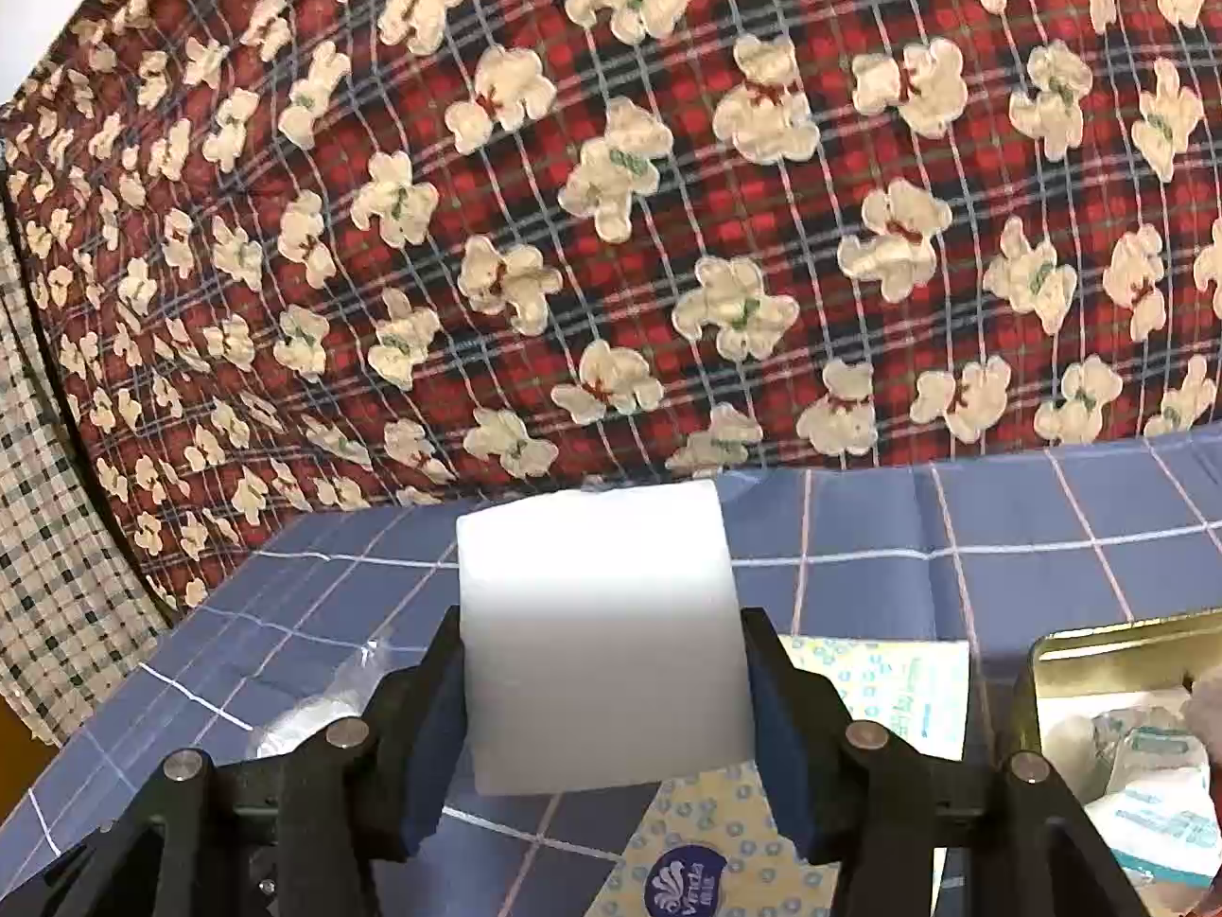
The white foam block at pixel column 598, row 606 measures 0.050 meters across.
The white foam block at pixel column 598, row 606 lies at roughly 0.101 meters from the camera.
The depth of the blue checked cloth at pixel column 998, row 555 is 0.256 meters.
The camera's distance to the dotted tissue pack at pixel column 708, row 901 comes out to 0.118 meters.
